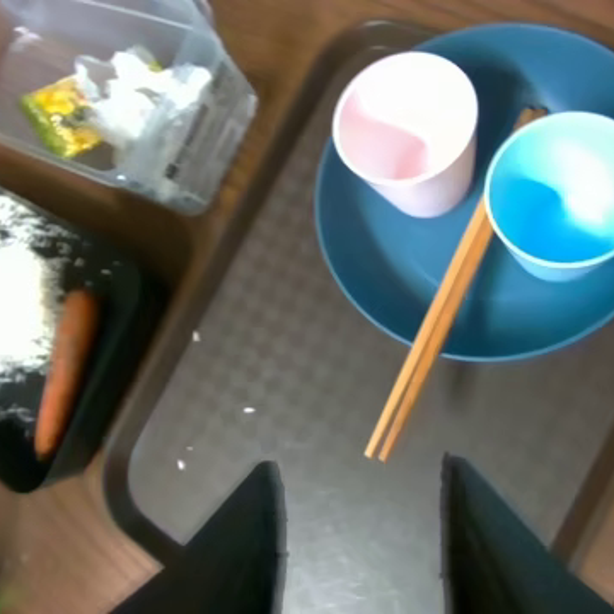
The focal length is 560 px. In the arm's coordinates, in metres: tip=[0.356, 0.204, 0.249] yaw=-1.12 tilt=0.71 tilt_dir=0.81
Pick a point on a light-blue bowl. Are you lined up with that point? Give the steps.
Light-blue bowl: pixel (570, 178)
Spot straight below the gripper: (475, 456)
Error right in the image: about 0.060 m
Error up in the image: about 0.150 m
Image right, in the arm's axes = (cos(yaw), sin(yaw)) = (cos(-1.12), sin(-1.12)) = (0.436, -0.900)
Image up, in the arm's axes = (-sin(yaw), cos(yaw)) = (0.900, 0.436)
Move = error right * image right + error up * image up = 0.060 * (0.436, -0.900) + 0.150 * (0.900, 0.436) = (0.161, 0.011) m
New position = tip + move = (0.356, 0.204) + (0.161, 0.011) = (0.517, 0.215) m
Length of the move = sqrt(0.161^2 + 0.011^2) = 0.161 m
Lined up (within 0.02 m)? 0.161 >= 0.02, so no
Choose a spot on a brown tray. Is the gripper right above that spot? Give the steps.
Brown tray: pixel (544, 417)
Spot straight below the gripper: (475, 456)
Error right in the image: about 0.040 m
Error up in the image: about 0.023 m
Image right, in the arm's axes = (cos(yaw), sin(yaw)) = (cos(-1.12), sin(-1.12)) = (0.436, -0.900)
Image up, in the arm's axes = (-sin(yaw), cos(yaw)) = (0.900, 0.436)
Move = error right * image right + error up * image up = 0.040 * (0.436, -0.900) + 0.023 * (0.900, 0.436) = (0.038, -0.026) m
New position = tip + move = (0.356, 0.204) + (0.038, -0.026) = (0.394, 0.178) m
Length of the move = sqrt(0.038^2 + (-0.026)^2) = 0.046 m
Lined up (within 0.02 m)? 0.046 >= 0.02, so no
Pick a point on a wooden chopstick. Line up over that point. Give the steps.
Wooden chopstick: pixel (464, 265)
Spot straight below the gripper: (475, 456)
Error right in the image: about 0.001 m
Error up in the image: about 0.106 m
Image right, in the arm's axes = (cos(yaw), sin(yaw)) = (cos(-1.12), sin(-1.12)) = (0.436, -0.900)
Image up, in the arm's axes = (-sin(yaw), cos(yaw)) = (0.900, 0.436)
Move = error right * image right + error up * image up = 0.001 * (0.436, -0.900) + 0.106 * (0.900, 0.436) = (0.096, 0.045) m
New position = tip + move = (0.356, 0.204) + (0.096, 0.045) = (0.452, 0.249) m
Length of the move = sqrt(0.096^2 + 0.045^2) = 0.106 m
Already lined up (within 0.02 m)? 0.106 >= 0.02, so no
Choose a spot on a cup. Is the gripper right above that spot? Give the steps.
Cup: pixel (408, 104)
Spot straight below the gripper: (475, 456)
Error right in the image: about -0.023 m
Error up in the image: about 0.190 m
Image right, in the arm's axes = (cos(yaw), sin(yaw)) = (cos(-1.12), sin(-1.12)) = (0.436, -0.900)
Image up, in the arm's axes = (-sin(yaw), cos(yaw)) = (0.900, 0.436)
Move = error right * image right + error up * image up = -0.023 * (0.436, -0.900) + 0.190 * (0.900, 0.436) = (0.161, 0.104) m
New position = tip + move = (0.356, 0.204) + (0.161, 0.104) = (0.517, 0.308) m
Length of the move = sqrt(0.161^2 + 0.104^2) = 0.192 m
Lined up (within 0.02 m)? 0.192 >= 0.02, so no
